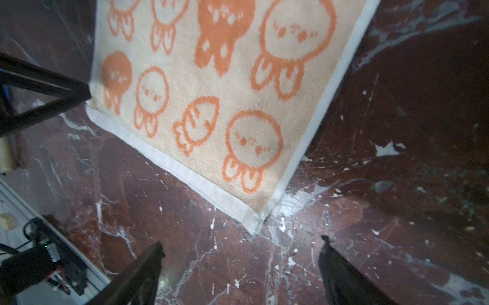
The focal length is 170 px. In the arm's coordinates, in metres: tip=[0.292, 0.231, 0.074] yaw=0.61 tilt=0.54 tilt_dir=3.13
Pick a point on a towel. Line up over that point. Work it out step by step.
Towel: pixel (216, 77)
Spot straight below the gripper: (268, 203)
Gap right in the image ≈ -0.049 m
Gap up in the image ≈ 0.101 m
Image right, in the arm's axes = (cos(yaw), sin(yaw)) = (cos(0.61), sin(0.61)) = (0.820, 0.573)
Image up, in the arm's axes = (-sin(yaw), cos(yaw)) = (-0.573, 0.820)
Move = gap right * image right + gap up * image up = -0.049 * (0.820, 0.573) + 0.101 * (-0.573, 0.820) = (-0.098, 0.055) m
Target = tip + move = (0.292, 0.231) + (-0.098, 0.055) = (0.194, 0.286) m
Distance to move = sqrt((-0.098)^2 + 0.055^2) = 0.112 m
Lined up already (within 0.02 m)? 0.112 >= 0.02, so no
